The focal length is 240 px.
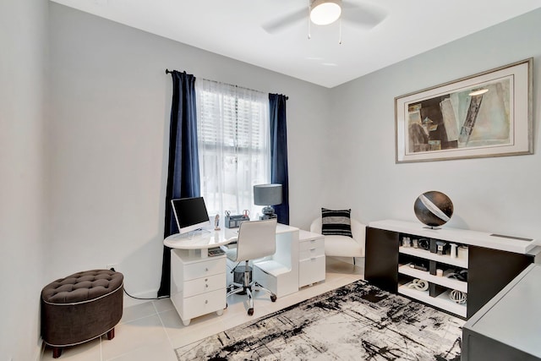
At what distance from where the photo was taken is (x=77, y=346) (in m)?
1.94

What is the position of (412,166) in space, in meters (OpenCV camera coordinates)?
(1.79, -0.18, 3.07)

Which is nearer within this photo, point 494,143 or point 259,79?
point 494,143

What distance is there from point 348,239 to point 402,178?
3.56ft

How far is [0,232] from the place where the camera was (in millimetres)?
1151

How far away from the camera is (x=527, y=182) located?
224 cm

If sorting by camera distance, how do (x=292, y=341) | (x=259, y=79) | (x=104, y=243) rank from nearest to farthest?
(x=292, y=341) < (x=104, y=243) < (x=259, y=79)

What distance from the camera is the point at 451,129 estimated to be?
8.95 ft

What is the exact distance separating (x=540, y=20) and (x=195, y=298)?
13.0 ft

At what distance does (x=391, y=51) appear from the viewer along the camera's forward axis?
2943 millimetres

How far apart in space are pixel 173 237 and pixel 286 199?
163 cm

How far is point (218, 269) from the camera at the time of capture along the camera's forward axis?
7.68 feet

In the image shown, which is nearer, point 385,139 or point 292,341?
point 292,341

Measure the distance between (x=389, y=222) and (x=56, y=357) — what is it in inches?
133

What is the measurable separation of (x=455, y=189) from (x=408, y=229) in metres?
0.69

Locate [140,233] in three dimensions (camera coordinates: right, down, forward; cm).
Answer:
(-136, 56, 257)

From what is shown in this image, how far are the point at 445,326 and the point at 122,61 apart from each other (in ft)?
13.0

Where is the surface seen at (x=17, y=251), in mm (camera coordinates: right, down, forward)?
(-1439, 403, 1387)

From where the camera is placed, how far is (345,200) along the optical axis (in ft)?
12.9

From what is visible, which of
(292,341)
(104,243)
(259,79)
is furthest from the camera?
(259,79)

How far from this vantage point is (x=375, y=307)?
2.53m

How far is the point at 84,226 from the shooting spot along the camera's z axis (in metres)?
2.29
